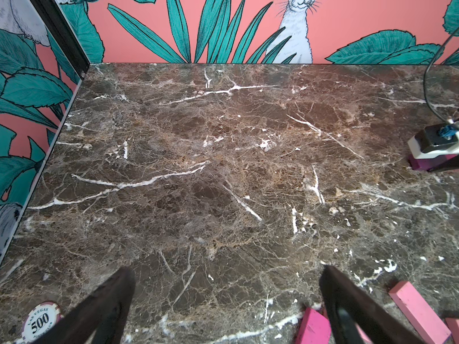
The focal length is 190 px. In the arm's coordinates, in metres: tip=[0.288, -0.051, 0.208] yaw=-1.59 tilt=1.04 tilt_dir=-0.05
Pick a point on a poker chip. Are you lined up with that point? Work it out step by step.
Poker chip: at (44, 316)
Where the gripper would land, going straight down: (218, 289)
Gap right in the image ≈ -0.213 m
Gap up in the image ≈ -0.027 m
Image right, in the arm's axes = (cos(yaw), sin(yaw)) = (cos(-1.59), sin(-1.59)) = (-0.019, -1.000)
Image up, in the arm's axes = (-sin(yaw), cos(yaw)) = (1.000, -0.019)
Move = gap right × image right + gap up × image up = -0.213 × (-0.019, -1.000) + (-0.027) × (1.000, -0.019) = (-0.023, 0.214) m
New position = tip + move = (0.288, -0.051) + (-0.023, 0.214) = (0.265, 0.163) m
Distance to move = √((-0.023)² + 0.214²) = 0.215 m
Lined up (within 0.02 m)? 0.215 ≥ 0.02, so no
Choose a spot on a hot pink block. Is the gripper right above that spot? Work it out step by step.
Hot pink block: at (429, 325)
Where the gripper would land, going straight down: (218, 289)
Gap right in the image ≈ 0.265 m
Gap up in the image ≈ -0.038 m
Image right, in the arm's axes = (cos(yaw), sin(yaw)) = (cos(-1.59), sin(-1.59)) = (-0.019, -1.000)
Image up, in the arm's axes = (-sin(yaw), cos(yaw)) = (1.000, -0.019)
Move = gap right × image right + gap up × image up = 0.265 × (-0.019, -1.000) + (-0.038) × (1.000, -0.019) = (-0.043, -0.264) m
New position = tip + move = (0.288, -0.051) + (-0.043, -0.264) = (0.245, -0.315) m
Distance to move = √((-0.043)² + (-0.264)²) = 0.267 m
Lined up (within 0.02 m)? 0.267 ≥ 0.02, so no
